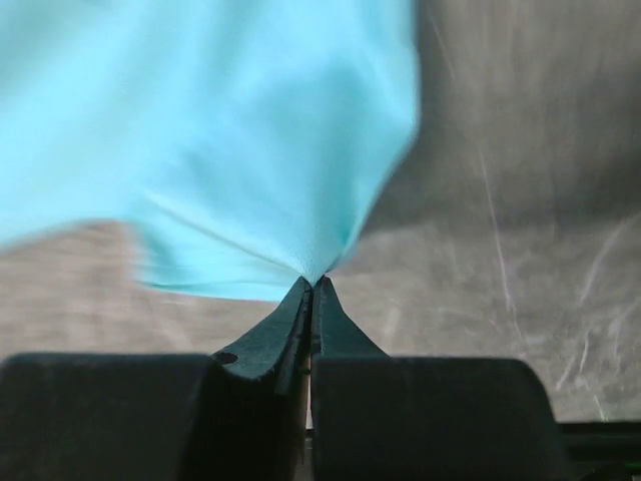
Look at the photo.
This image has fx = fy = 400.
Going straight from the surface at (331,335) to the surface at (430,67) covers 139 millimeters.
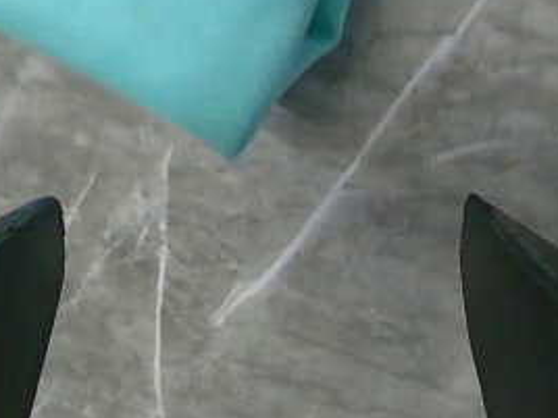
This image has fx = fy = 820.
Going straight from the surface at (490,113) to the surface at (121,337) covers 125 millimeters.
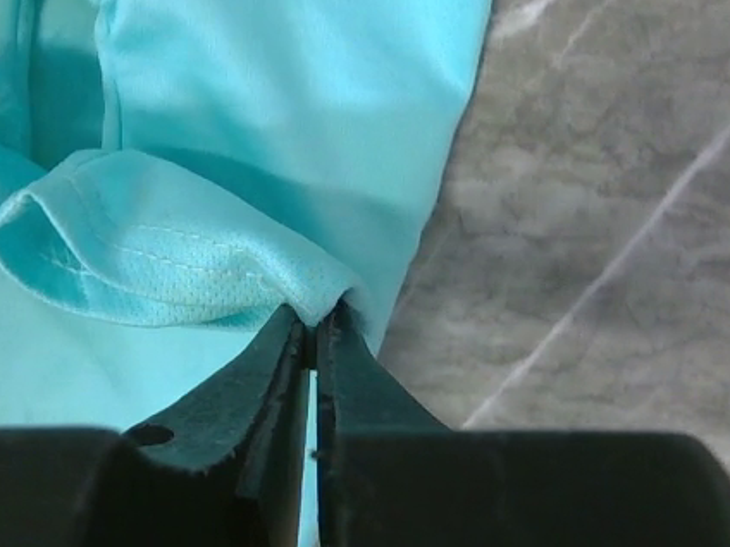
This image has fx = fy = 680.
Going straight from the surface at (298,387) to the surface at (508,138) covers 109 millimeters.
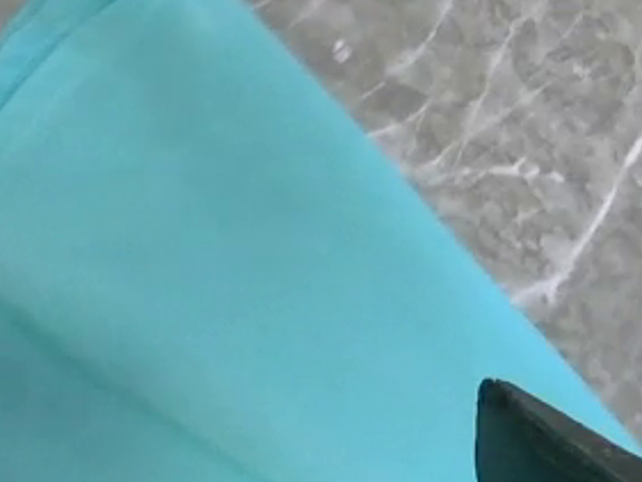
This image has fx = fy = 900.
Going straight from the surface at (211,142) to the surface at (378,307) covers 93 millimeters.
